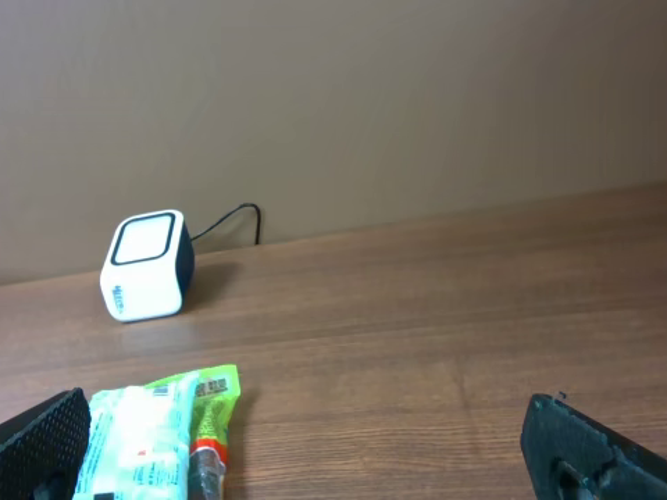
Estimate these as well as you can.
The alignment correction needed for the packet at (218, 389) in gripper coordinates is 68 mm left and 172 mm down.
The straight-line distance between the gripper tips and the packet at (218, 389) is 271 mm.
